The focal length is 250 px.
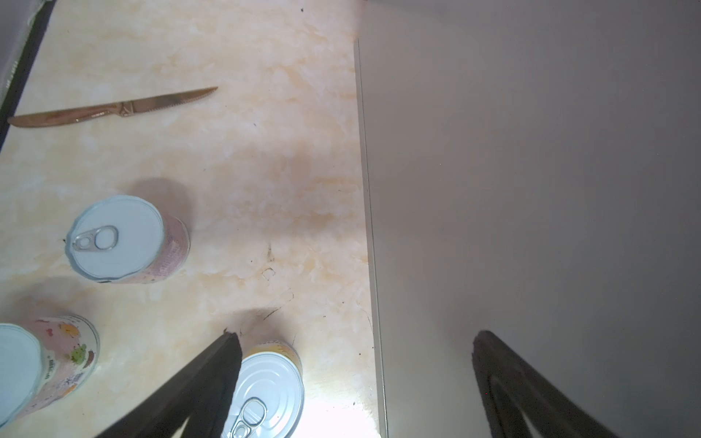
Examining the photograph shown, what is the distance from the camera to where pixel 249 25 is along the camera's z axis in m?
0.393

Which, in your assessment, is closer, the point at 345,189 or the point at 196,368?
the point at 196,368

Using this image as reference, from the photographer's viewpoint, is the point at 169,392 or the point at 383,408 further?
the point at 383,408

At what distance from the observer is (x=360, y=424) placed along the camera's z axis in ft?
0.909

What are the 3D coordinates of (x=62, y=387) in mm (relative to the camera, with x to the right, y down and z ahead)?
(-253, 146, 213)

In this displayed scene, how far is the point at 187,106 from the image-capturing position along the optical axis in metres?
0.332

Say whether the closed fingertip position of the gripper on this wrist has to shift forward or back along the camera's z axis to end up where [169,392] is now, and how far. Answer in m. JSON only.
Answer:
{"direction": "back", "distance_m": 0.029}

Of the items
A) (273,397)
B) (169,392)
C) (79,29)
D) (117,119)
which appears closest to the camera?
(169,392)

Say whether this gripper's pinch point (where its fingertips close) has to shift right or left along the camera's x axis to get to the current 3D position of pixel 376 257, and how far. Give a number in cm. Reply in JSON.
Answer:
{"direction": "right", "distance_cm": 3.0}

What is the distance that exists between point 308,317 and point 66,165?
0.323 m

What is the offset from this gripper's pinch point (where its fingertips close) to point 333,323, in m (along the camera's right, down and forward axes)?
(-0.024, 0.081, 0.206)

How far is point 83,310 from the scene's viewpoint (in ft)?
0.816

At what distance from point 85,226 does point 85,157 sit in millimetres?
123

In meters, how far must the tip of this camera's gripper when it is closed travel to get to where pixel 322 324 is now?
0.221

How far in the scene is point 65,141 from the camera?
0.287 metres

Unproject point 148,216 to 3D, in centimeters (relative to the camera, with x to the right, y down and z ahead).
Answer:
(-19.5, 0.8, 23.2)

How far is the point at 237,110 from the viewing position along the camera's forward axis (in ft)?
1.141

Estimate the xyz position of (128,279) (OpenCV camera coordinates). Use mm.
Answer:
(-205, 61, 223)

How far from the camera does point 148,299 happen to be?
0.866ft

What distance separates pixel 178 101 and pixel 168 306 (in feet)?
0.807

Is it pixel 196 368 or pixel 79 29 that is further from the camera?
pixel 79 29

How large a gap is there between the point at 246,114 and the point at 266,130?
3.6 centimetres

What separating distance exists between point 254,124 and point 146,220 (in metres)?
0.178

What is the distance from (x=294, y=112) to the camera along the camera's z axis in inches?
14.49

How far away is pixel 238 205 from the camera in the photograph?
1.025 ft

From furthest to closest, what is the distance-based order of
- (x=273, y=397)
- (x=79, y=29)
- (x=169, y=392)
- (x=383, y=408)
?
(x=79, y=29)
(x=383, y=408)
(x=273, y=397)
(x=169, y=392)

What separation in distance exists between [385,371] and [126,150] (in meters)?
0.397
